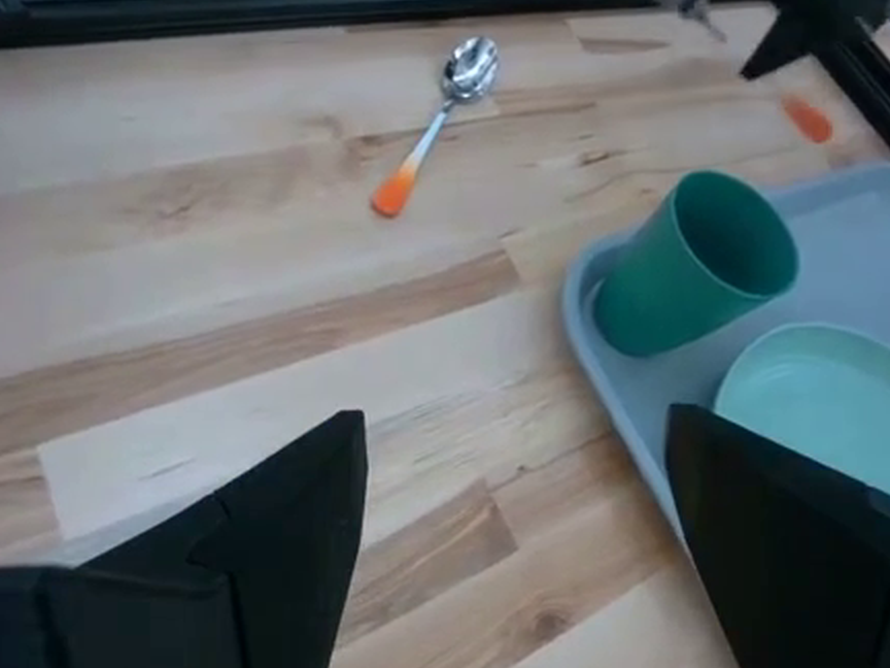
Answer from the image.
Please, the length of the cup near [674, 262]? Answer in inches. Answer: around 4.5 in
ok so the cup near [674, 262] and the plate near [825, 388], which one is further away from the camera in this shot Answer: the plate
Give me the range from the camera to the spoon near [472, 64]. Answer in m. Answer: around 0.467 m
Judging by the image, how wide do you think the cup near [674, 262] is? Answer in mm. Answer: around 69 mm
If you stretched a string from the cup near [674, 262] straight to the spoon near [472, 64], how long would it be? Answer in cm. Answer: around 22.5 cm
